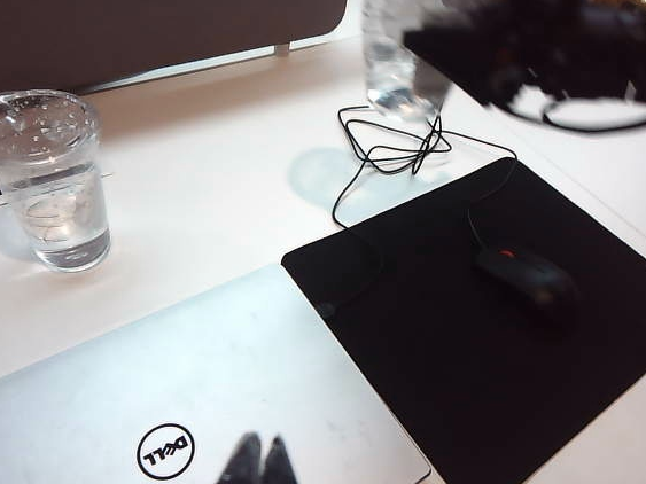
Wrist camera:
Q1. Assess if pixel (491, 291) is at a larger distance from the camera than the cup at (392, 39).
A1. yes

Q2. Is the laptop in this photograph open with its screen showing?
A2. No, it is closed.

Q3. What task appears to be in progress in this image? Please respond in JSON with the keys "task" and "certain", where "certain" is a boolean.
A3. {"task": "No definite task is evident; the gripper is positioned above a desk with objects on it", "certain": false}

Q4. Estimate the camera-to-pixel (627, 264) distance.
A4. roughly 587 millimeters

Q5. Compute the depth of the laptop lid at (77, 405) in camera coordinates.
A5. roughly 392 millimeters

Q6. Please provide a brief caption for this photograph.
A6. Desk with laptop, mouse and glasses

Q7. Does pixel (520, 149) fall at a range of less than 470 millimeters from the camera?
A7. no

